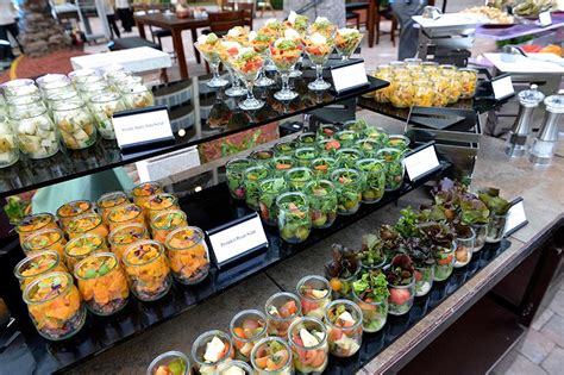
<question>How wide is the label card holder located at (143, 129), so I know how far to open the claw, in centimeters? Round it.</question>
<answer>approx. 8 centimeters</answer>
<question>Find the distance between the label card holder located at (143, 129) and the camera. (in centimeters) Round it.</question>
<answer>approx. 75 centimeters</answer>
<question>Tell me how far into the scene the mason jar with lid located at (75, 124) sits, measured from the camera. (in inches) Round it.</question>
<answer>approx. 29 inches</answer>
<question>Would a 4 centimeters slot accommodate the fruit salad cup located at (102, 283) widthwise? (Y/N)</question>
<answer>N</answer>
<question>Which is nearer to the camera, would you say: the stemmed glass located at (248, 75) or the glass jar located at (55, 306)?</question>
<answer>the glass jar</answer>
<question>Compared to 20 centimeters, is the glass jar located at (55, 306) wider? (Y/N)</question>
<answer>N</answer>
